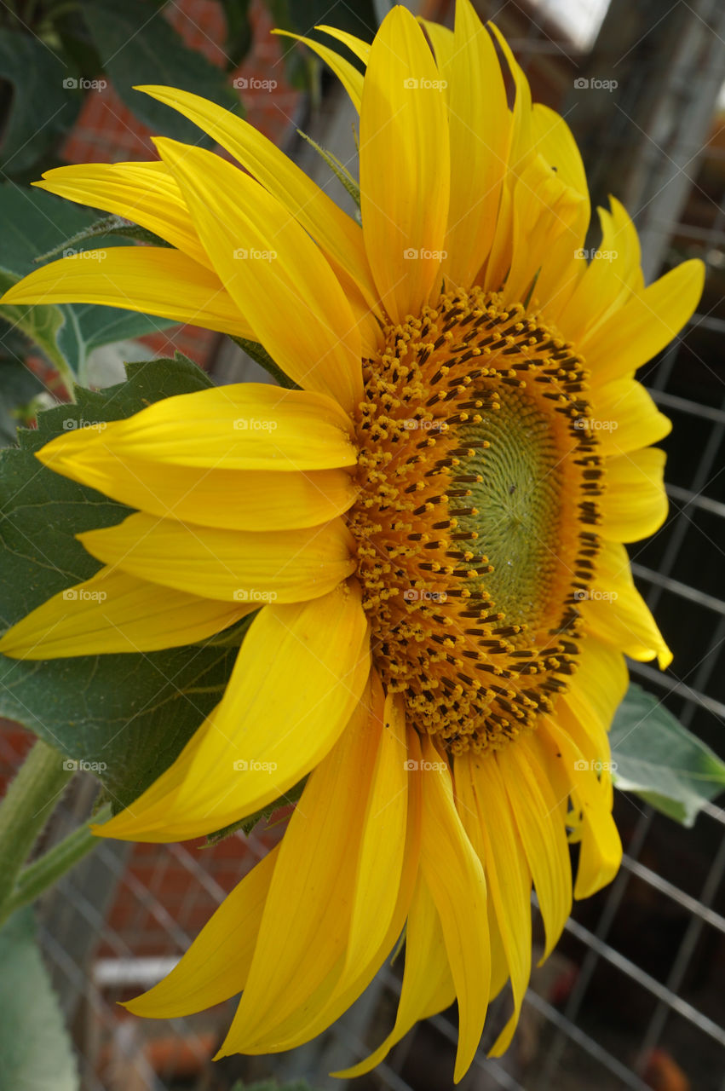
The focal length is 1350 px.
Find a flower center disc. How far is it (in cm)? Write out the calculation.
Location: (475, 517)
Opposite edges: (475, 288), (475, 750)
Size in the image = 750 - 288 = 462 px
Physical size ~ 11.1 cm
Depth = focal length * physical size / size in the image = 1350 * 11.1 / 462 = 32.4 cm
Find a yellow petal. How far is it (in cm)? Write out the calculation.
Location: (330, 885)
Opposite edges: (265, 1052), (379, 689)
Size in the image = sqrt((379 - 265)**2 + (1052 - 689)**2) = 380 px
Physical size ~ 7.7 cm
Depth = focal length * physical size / size in the image = 1350 * 7.7 / 380 = 27.4 cm
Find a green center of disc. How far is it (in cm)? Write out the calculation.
Location: (515, 505)
Opposite edges: (509, 393), (520, 622)
Size in the image = sqrt((520 - 509)**2 + (622 - 393)**2) = 229 px
Physical size ~ 6.0 cm
Depth = focal length * physical size / size in the image = 1350 * 6.0 / 229 = 35.4 cm
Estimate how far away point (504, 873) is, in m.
0.318
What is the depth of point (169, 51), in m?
0.438
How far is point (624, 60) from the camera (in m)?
0.451
